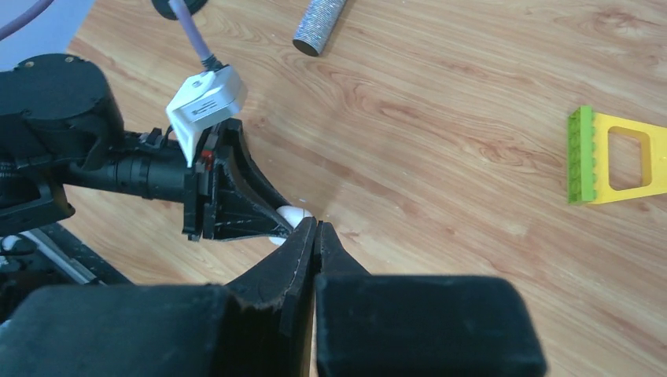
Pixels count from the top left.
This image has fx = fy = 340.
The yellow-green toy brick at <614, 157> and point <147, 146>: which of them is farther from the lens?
yellow-green toy brick at <614, 157>
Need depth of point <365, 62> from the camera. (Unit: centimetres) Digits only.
43.3
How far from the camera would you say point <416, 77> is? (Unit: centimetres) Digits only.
41.2
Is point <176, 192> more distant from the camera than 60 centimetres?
No.
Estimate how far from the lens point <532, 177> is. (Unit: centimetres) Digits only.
35.9
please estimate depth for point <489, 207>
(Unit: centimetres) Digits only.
36.4
